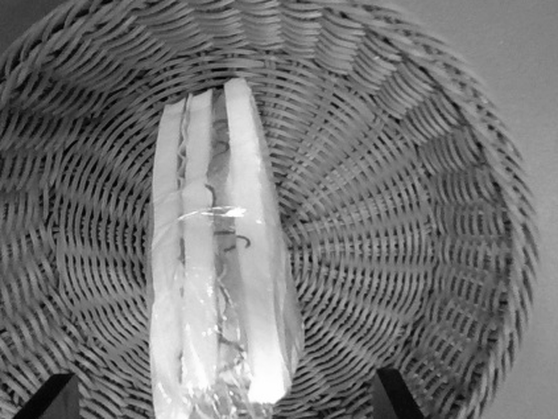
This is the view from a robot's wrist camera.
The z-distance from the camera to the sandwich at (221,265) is 19.9 centimeters.
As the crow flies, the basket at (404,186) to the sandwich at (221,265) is 12.3 centimeters.
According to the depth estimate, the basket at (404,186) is 27.6 centimeters from the camera.
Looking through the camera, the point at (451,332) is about 27.9 centimeters away.
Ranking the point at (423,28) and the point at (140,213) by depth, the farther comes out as the point at (140,213).
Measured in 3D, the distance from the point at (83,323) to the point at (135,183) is 9.0 centimeters.
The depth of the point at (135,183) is 28.1 centimeters.
